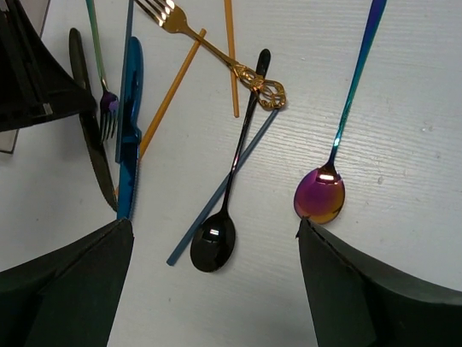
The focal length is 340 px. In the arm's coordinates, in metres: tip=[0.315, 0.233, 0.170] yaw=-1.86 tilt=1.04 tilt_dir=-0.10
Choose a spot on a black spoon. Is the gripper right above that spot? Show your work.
Black spoon: at (214, 239)
Where the gripper would land: (276, 230)
Gap right in the image ≈ -0.050 m
Gap up in the image ≈ -0.009 m
Image right, in the arm's axes = (cos(yaw), sin(yaw)) = (cos(-1.86), sin(-1.86)) = (-0.285, -0.958)
Image up, in the arm's axes = (-sin(yaw), cos(yaw)) = (0.958, -0.285)
Move = gap right × image right + gap up × image up = -0.050 × (-0.285, -0.958) + (-0.009) × (0.958, -0.285) = (0.006, 0.050) m
Target = tip + move = (0.315, 0.233) + (0.006, 0.050) = (0.321, 0.283) m
Length of the move = √(0.006² + 0.050²) = 0.050 m
Lined up (within 0.02 m)? 0.050 ≥ 0.02, so no
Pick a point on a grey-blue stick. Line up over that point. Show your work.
Grey-blue stick: at (218, 193)
Where the gripper would land: (276, 230)
Gap right in the image ≈ -0.054 m
Gap up in the image ≈ 0.034 m
Image right, in the arm's axes = (cos(yaw), sin(yaw)) = (cos(-1.86), sin(-1.86)) = (-0.285, -0.958)
Image up, in the arm's axes = (-sin(yaw), cos(yaw)) = (0.958, -0.285)
Move = gap right × image right + gap up × image up = -0.054 × (-0.285, -0.958) + 0.034 × (0.958, -0.285) = (0.048, 0.042) m
Target = tip + move = (0.315, 0.233) + (0.048, 0.042) = (0.363, 0.275) m
Length of the move = √(0.048² + 0.042²) = 0.064 m
Lined up already (within 0.02 m)? 0.064 ≥ 0.02, so no
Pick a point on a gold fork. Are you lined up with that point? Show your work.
Gold fork: at (161, 8)
Where the gripper would land: (276, 230)
Gap right in the image ≈ -0.117 m
Gap up in the image ≈ 0.230 m
Image right, in the arm's axes = (cos(yaw), sin(yaw)) = (cos(-1.86), sin(-1.86)) = (-0.285, -0.958)
Image up, in the arm's axes = (-sin(yaw), cos(yaw)) = (0.958, -0.285)
Move = gap right × image right + gap up × image up = -0.117 × (-0.285, -0.958) + 0.230 × (0.958, -0.285) = (0.254, 0.047) m
Target = tip + move = (0.315, 0.233) + (0.254, 0.047) = (0.569, 0.280) m
Length of the move = √(0.254² + 0.047²) = 0.258 m
Lined up (within 0.02 m)? 0.258 ≥ 0.02, so no
